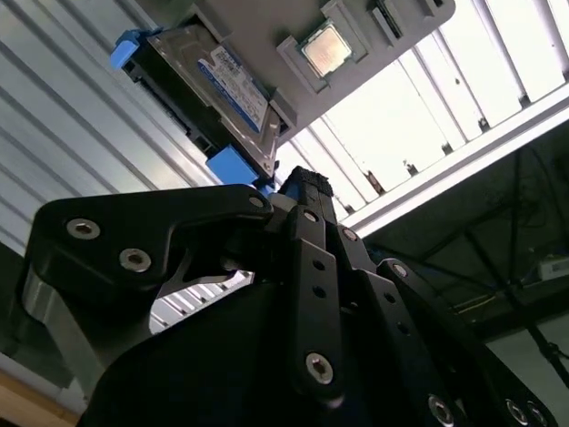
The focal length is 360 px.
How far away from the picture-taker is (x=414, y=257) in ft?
4.705

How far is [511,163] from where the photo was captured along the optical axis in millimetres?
1232

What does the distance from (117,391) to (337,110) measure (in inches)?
13.07

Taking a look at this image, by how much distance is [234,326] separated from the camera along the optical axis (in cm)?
7.6

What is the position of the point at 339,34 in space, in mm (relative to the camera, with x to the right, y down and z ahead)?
(46, -150, 299)

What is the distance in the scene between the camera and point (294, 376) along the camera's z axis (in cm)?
6.3

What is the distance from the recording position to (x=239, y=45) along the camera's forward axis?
31.5 cm

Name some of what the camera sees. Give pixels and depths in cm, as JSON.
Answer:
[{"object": "small square silver chip", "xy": [324, 49], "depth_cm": 30.4}, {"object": "disk", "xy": [216, 84], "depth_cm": 22.8}]

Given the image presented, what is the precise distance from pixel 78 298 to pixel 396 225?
4.554ft

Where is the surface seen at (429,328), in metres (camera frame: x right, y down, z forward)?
(0.042, 0.033, 0.105)

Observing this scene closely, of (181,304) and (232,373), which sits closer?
(232,373)

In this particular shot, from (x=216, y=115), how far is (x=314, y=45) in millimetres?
149

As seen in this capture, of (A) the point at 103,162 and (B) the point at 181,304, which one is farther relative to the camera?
(B) the point at 181,304

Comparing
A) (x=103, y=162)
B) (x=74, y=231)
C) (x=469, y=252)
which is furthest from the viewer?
(x=469, y=252)

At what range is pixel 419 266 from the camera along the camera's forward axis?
1.387 m

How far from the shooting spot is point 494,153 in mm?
366

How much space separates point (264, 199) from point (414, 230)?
1.368 meters

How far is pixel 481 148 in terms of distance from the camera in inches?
14.47
